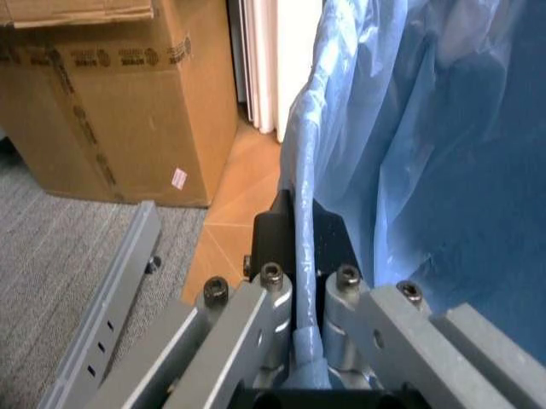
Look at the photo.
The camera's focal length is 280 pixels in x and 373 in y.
the spot at (x=319, y=285) camera range: 9.6 cm
the spot at (x=54, y=313) camera range: 58.0 cm
the spot at (x=18, y=235) camera range: 71.7 cm
